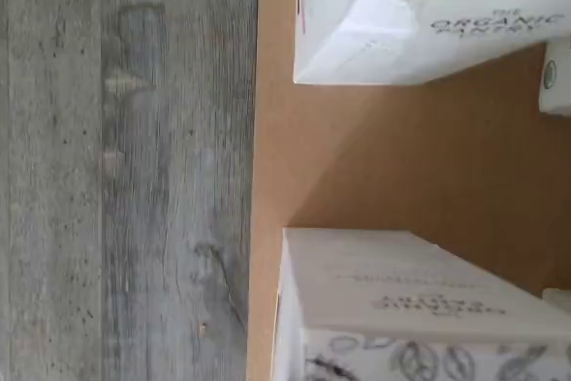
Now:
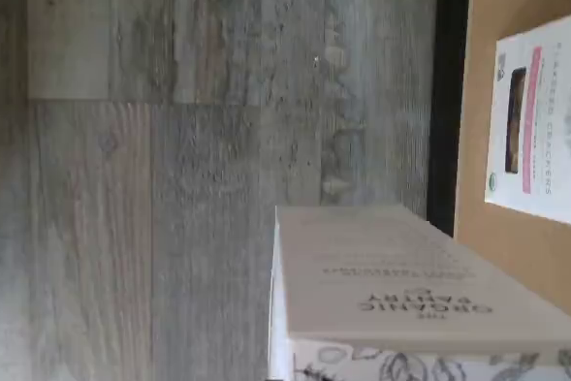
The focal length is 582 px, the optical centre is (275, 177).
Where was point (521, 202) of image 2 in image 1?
[305, 55]
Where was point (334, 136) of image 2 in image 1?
[120, 13]
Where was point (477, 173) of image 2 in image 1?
[283, 40]
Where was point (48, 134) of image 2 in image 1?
out of view
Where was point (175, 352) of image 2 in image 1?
out of view
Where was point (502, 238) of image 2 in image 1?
[324, 139]
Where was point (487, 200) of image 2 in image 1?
[296, 80]
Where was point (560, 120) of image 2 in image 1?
out of view
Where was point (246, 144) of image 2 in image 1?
out of view
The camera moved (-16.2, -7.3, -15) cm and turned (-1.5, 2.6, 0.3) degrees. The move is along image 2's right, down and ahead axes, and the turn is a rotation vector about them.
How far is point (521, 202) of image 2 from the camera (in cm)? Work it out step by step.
In image 1: (305, 55)
Lens distortion: small
With the camera's turn undone = (305, 55) rotated by (1.5, -2.6, -0.3) degrees = (278, 39)
Parallax in x = 278 - 521 = -243 px
Pixels from centre = 278 - 275 = 3 px
Depth = (focal length * move right - pixels from centre * move ahead) / parallax = (582 * (-16.2) - 3 * (-15)) / (-243) = (-9428.4 - (-45)) / (-243) = -9383.4 / (-243) = 38.6 cm
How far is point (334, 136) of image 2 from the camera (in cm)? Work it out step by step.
In image 1: (120, 13)
Lens distortion: small
With the camera's turn undone = (120, 13) rotated by (1.5, -2.6, -0.3) degrees = (89, -5)
Parallax in x = 89 - 334 = -245 px
Pixels from centre = 89 - 275 = -186 px
Depth = (focal length * move right - pixels from centre * move ahead) / parallax = (582 * (-16.2) - (-186) * (-15)) / (-245) = (-9428.4 - 2790) / (-245) = -12218.4 / (-245) = 49.9 cm
